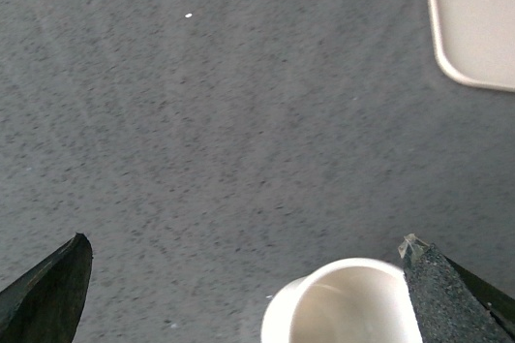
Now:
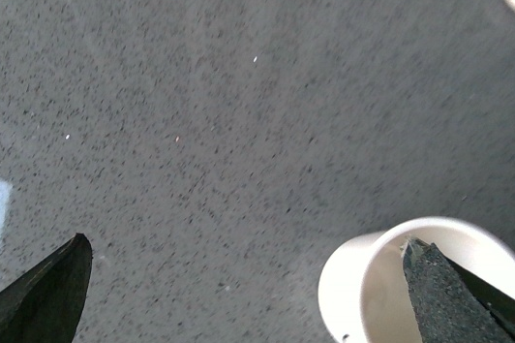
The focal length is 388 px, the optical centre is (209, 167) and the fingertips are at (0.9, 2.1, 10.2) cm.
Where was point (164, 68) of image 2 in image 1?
[128, 109]
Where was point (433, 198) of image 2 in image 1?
[374, 243]
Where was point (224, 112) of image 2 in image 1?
[182, 153]
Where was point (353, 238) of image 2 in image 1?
[296, 280]
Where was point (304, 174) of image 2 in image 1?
[254, 216]
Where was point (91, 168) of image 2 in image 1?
[49, 200]
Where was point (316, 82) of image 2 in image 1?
[269, 130]
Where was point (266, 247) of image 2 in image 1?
[214, 285]
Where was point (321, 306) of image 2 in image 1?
out of view
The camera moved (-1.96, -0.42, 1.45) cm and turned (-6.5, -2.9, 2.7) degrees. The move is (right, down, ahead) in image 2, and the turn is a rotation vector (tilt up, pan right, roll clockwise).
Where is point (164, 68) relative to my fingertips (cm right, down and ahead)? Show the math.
In image 1: (128, 109)
Lens distortion: small
Corrected for the turn = (128, 109) rotated by (6.5, 2.9, -2.7) degrees = (143, 67)
Parallax in x = 143 - 164 = -21 px
Pixels from centre = 143 - 209 = -66 px
Depth = (focal length · move right - pixels from centre · move ahead) / parallax = (388 · (-1.96) - (-66) · 1.45) / (-21) = (-760.48 - (-95.7)) / (-21) = -664.78 / (-21) = 31.7 cm
Right of the camera = (x - centre x) · depth / focal length = (164 - 209) · 31.7 / 388 = -3.7 cm
Down from the camera = (y - centre y) · depth / focal length = (68 - 167) · 31.7 / 388 = -8.1 cm
From the fingertips = (right, down, depth) - fingertips = (-3.7, -8.1, 31.7) - (0.9, 2.1, 10.2) = (-4.6, -10.2, 21.5) cm
Would the fingertips close on that exact spot? no
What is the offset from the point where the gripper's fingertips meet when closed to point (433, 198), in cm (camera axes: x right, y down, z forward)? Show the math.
In image 1: (374, 243)
Lens distortion: small
Corrected for the turn = (374, 243) rotated by (6.5, 2.9, -2.7) degrees = (398, 191)
Parallax in x = 398 - 433 = -35 px
Pixels from centre = 398 - 209 = 189 px
Depth = (focal length · move right - pixels from centre · move ahead) / parallax = (388 · (-1.96) - 189 · 1.45) / (-35) = (-760.48 - 274.05) / (-35) = -1034.53 / (-35) = 29.6 cm
Right of the camera ≈ 17.3 cm
Down from the camera ≈ 2.3 cm
From the fingertips = (right, down, depth) - fingertips = (17.3, 2.3, 29.6) - (0.9, 2.1, 10.2) = (16.4, 0.2, 19.4) cm
Would the fingertips close on that exact spot? no
